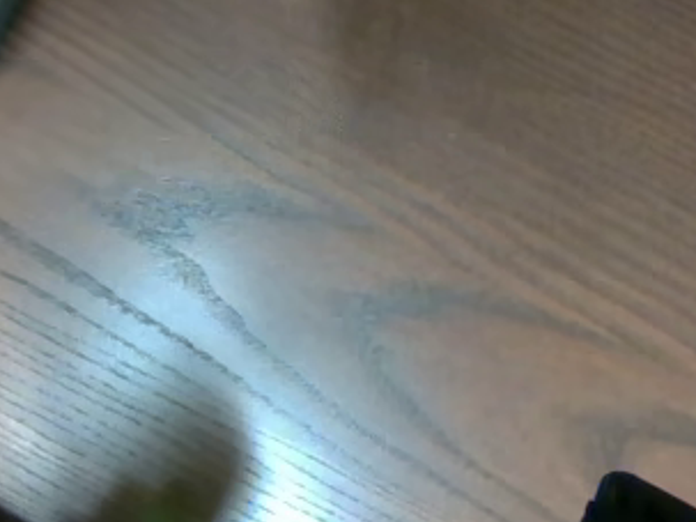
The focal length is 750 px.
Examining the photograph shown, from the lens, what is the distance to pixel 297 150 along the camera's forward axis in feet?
0.980

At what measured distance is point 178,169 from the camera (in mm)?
297

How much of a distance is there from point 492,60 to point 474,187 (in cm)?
4.8

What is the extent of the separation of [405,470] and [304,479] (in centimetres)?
4.3

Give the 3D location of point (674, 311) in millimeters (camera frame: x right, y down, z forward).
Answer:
(125, 20, 318)

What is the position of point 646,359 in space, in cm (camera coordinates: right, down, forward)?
(11.6, 3.9, 32.1)

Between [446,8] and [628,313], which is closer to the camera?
[446,8]

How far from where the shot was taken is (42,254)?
0.986 ft

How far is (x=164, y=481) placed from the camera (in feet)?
1.054

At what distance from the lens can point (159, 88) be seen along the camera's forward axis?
291mm

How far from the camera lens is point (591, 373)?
32.1 cm

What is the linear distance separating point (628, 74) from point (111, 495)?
0.273 meters

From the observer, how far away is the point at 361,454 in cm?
32.3

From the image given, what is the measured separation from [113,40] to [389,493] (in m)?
0.221

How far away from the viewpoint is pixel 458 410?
0.321 meters

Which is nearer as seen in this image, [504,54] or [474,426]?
[504,54]

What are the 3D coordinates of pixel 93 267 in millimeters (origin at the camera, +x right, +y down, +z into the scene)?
(-108, 3, 303)

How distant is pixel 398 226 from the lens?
0.306m

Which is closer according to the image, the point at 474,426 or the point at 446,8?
the point at 446,8

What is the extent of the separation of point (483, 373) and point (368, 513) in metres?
0.078

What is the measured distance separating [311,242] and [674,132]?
143 mm
